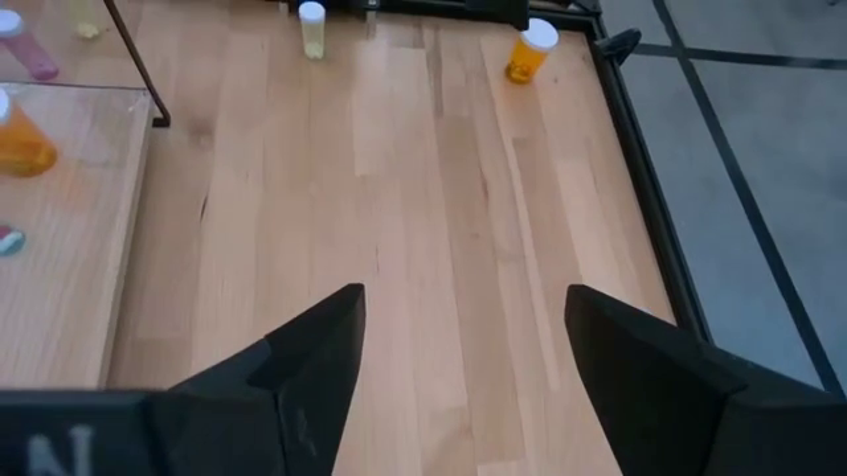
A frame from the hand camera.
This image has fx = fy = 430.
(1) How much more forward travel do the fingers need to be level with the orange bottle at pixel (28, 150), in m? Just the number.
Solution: 0.234
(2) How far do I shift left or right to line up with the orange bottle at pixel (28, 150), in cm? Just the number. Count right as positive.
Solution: -31.9
